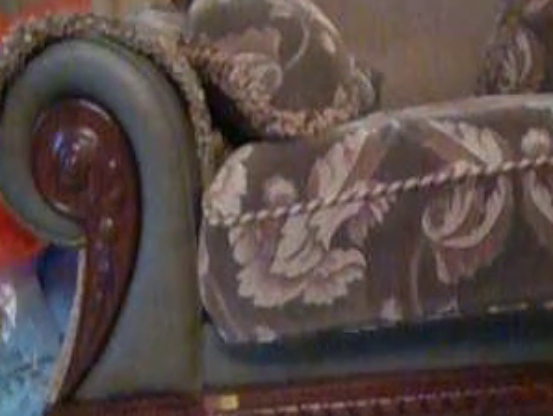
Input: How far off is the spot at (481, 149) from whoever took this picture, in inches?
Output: ~34.7 in.
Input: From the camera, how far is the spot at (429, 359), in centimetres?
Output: ~99.0 cm.
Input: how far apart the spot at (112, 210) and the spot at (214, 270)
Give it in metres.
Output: ~0.178 m.
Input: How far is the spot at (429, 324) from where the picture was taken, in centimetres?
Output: ~97.6 cm.
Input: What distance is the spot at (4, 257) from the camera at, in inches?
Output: ~43.4 in.
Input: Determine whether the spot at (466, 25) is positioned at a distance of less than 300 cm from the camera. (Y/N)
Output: Y.
